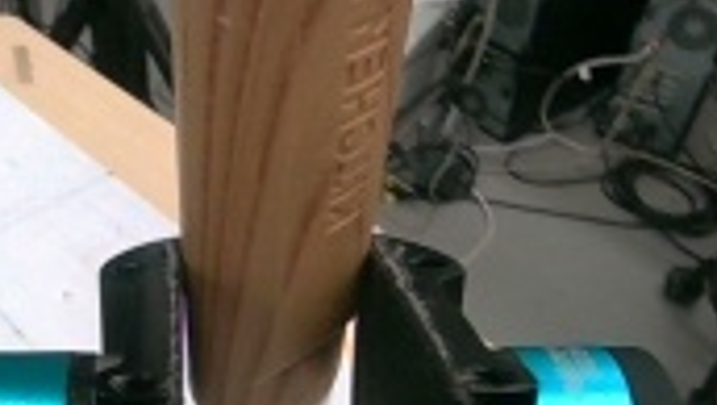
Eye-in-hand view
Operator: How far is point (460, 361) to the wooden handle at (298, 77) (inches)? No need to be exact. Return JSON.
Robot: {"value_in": 1}
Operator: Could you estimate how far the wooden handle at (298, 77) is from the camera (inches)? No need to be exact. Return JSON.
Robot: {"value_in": 3}
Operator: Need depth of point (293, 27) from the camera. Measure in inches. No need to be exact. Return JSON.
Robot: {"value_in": 3}
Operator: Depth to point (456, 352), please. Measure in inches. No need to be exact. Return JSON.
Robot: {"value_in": 3}
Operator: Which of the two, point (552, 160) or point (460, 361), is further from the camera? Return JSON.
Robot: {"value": "point (552, 160)"}
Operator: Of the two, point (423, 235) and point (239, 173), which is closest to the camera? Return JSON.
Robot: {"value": "point (239, 173)"}
